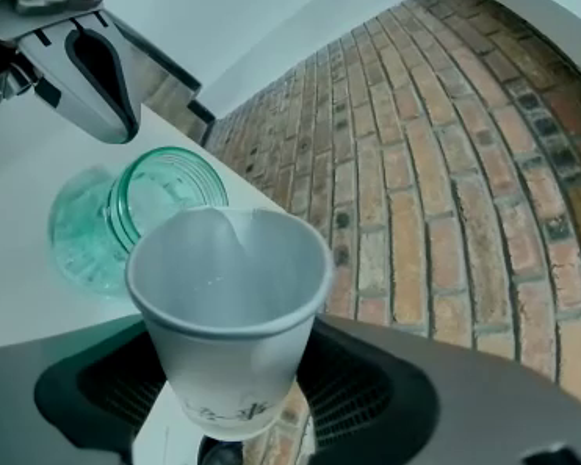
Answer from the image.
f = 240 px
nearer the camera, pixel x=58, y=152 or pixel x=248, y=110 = pixel x=58, y=152
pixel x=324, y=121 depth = 656 mm
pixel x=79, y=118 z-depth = 70 mm
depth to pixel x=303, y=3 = 797 mm
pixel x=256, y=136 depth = 877 mm
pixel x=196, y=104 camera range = 1257 mm
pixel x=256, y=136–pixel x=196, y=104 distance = 722 mm
